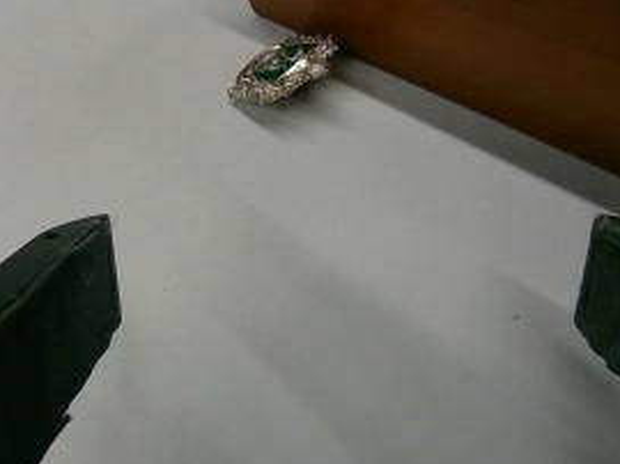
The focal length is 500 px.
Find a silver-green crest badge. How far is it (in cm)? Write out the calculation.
Position in the image: (288, 65)
Edges: (230, 96), (334, 43)
Apparent span = √((334 - 230)² + (96 - 43)²) = 117 px
Physical span ≈ 3.7 cm
Distance from the camera = focal length · physical span / apparent span = 500 · 3.7 / 117 = 15.8 cm
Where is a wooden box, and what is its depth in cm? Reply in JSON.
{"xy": [600, 31], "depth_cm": 9.9}
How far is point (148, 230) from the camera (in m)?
0.14
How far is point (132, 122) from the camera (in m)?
0.17
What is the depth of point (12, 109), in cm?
18.7
